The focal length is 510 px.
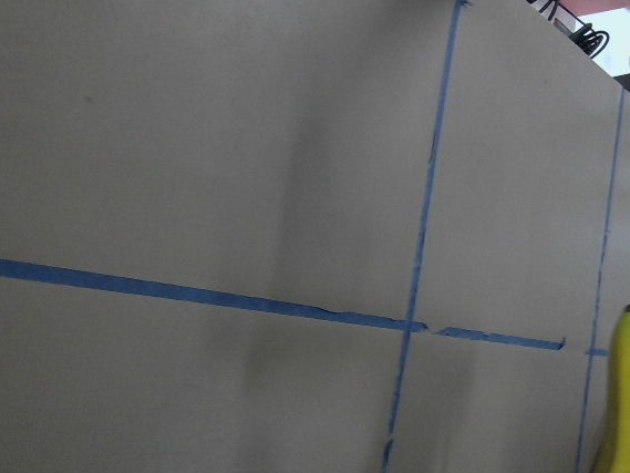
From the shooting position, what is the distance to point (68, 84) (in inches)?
12.28

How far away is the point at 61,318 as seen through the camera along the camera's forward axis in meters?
0.310

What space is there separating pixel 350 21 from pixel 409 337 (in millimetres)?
294

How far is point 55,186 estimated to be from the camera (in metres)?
0.308

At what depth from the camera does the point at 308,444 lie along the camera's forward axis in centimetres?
42.4

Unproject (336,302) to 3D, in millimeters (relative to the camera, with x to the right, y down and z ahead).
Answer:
(18, 57, 441)

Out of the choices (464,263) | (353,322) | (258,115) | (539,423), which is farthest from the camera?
(539,423)

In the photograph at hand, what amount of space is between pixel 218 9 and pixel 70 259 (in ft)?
0.665

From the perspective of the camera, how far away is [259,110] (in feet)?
1.292

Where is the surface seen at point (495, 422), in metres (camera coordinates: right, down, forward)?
(0.207, 0.214, 0.587)

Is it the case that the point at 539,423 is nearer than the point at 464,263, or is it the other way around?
the point at 464,263

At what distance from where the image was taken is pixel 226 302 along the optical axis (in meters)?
0.377

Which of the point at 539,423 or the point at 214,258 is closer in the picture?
the point at 214,258

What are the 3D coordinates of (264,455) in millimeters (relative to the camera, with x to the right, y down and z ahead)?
(-39, 170, 398)

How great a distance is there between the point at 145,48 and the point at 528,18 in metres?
0.483

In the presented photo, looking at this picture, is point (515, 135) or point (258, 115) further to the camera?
point (515, 135)

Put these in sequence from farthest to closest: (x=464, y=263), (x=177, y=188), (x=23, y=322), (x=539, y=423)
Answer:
1. (x=539, y=423)
2. (x=464, y=263)
3. (x=177, y=188)
4. (x=23, y=322)

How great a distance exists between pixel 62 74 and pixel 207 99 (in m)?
0.094

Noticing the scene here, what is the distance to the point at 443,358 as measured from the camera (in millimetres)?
528

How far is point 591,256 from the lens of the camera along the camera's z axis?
726 millimetres

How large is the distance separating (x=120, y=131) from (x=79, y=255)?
8.2 centimetres

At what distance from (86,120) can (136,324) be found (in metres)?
0.132

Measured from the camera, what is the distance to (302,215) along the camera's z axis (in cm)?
41.9
